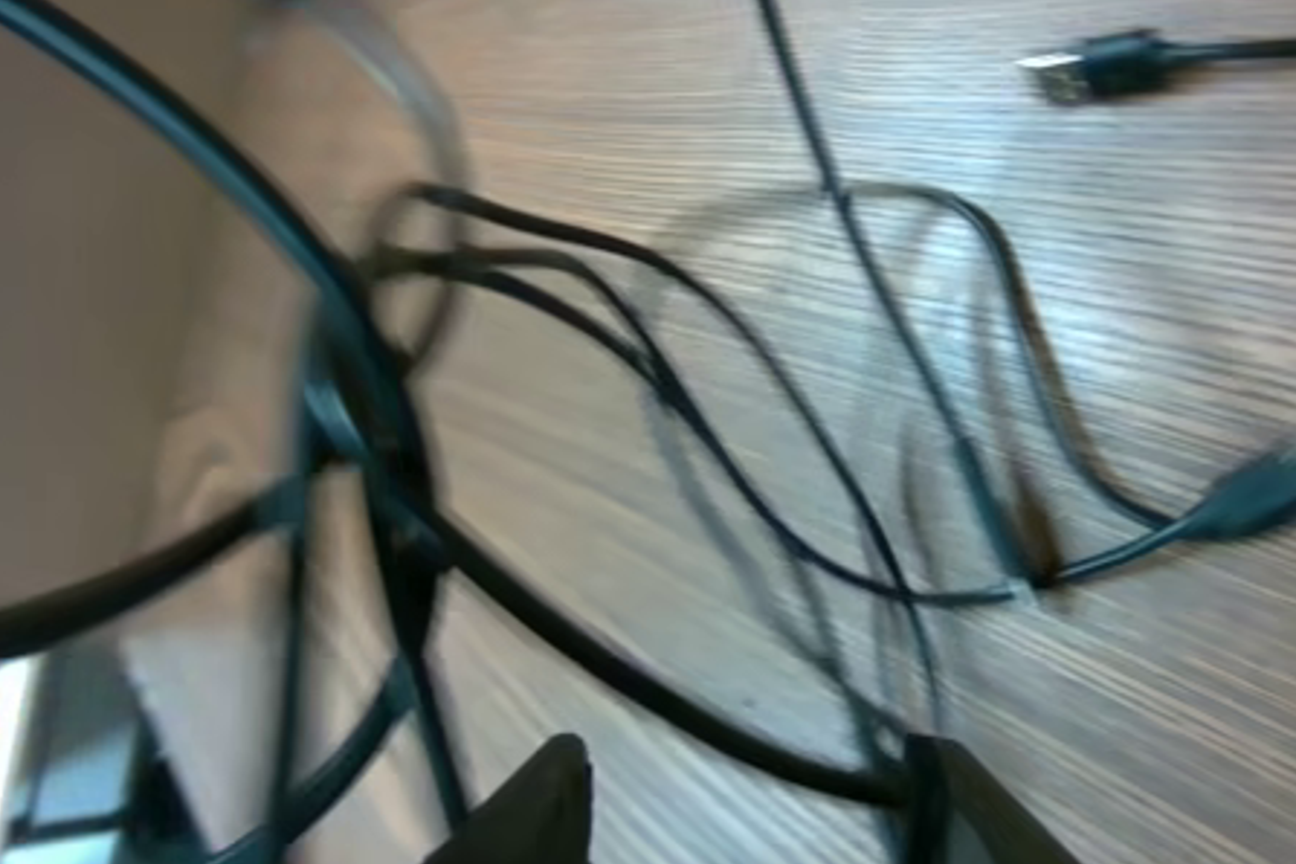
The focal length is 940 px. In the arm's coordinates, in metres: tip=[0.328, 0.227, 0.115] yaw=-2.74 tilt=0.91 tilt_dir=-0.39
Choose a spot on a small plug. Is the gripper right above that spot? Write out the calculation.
Small plug: pixel (1274, 491)
Where the gripper would land: (1193, 692)
Error right in the picture ≈ 0.018 m
Error up in the picture ≈ 0.040 m
Picture right, in the arm's axes = (cos(yaw), sin(yaw)) = (cos(-2.74), sin(-2.74)) = (-0.920, -0.391)
Picture up, in the arm's axes = (-sin(yaw), cos(yaw)) = (0.391, -0.920)
Move = error right × picture right + error up × picture up = 0.018 × (-0.920, -0.391) + 0.040 × (0.391, -0.920) = (-0.001, -0.044) m
New position = tip + move = (0.328, 0.227) + (-0.001, -0.044) = (0.327, 0.183) m
Length of the move = √((-0.001)² + (-0.044)²) = 0.044 m
Lined up (within 0.02 m)? 0.044 ≥ 0.02, so no
